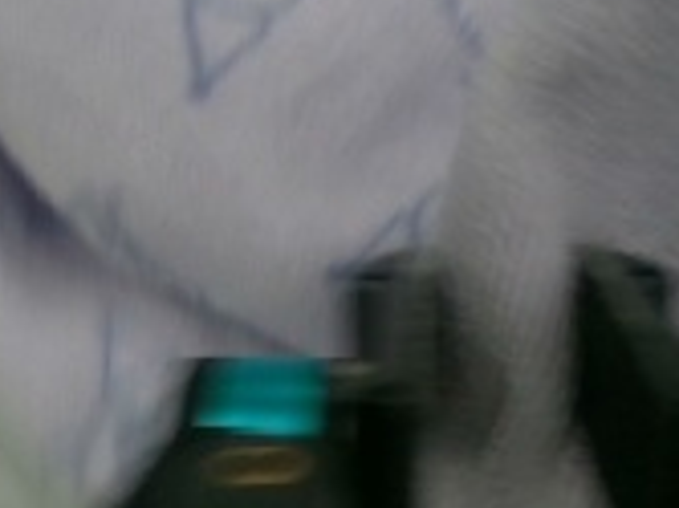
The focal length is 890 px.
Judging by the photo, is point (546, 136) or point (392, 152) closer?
point (546, 136)

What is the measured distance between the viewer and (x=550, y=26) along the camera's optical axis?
10.0cm

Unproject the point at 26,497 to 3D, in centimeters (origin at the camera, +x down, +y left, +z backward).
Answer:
(3.6, 4.6, -13.3)

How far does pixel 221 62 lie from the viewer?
160mm

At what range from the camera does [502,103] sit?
0.108 m

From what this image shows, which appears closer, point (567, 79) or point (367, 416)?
point (367, 416)

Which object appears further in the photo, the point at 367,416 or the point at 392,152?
the point at 392,152

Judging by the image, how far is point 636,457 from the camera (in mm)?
81

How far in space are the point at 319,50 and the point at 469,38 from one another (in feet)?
0.087

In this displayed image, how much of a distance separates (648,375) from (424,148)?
8.7 cm

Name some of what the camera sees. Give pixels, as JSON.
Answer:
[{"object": "towel", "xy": [160, 50]}]

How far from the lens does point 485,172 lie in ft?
0.361

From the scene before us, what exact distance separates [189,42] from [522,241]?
0.265 ft

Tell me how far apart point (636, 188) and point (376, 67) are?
0.207 ft

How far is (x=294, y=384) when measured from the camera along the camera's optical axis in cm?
8.2

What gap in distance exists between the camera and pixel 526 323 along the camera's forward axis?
0.348 ft

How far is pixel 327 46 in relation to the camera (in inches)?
6.19

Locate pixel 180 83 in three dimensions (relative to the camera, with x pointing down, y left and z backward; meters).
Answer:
(-0.030, 0.028, -0.161)
